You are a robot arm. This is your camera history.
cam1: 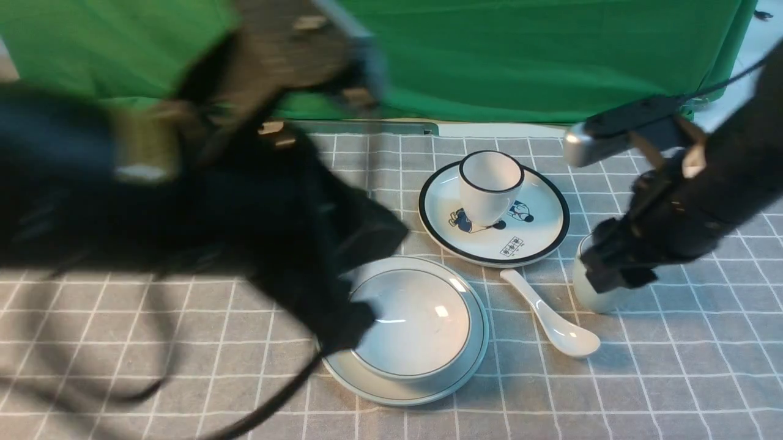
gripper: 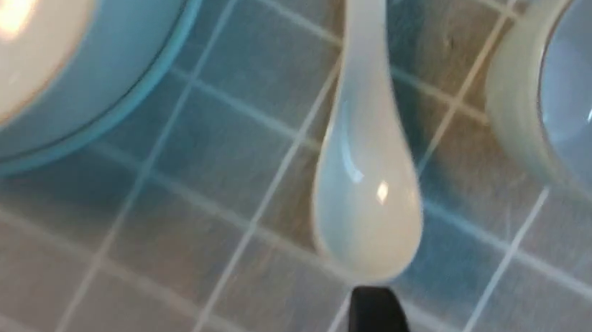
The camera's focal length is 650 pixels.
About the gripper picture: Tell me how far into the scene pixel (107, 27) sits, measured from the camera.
234 millimeters
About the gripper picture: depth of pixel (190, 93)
252 millimeters
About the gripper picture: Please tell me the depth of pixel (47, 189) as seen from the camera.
250 millimeters
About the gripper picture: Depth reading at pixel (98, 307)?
256 millimeters
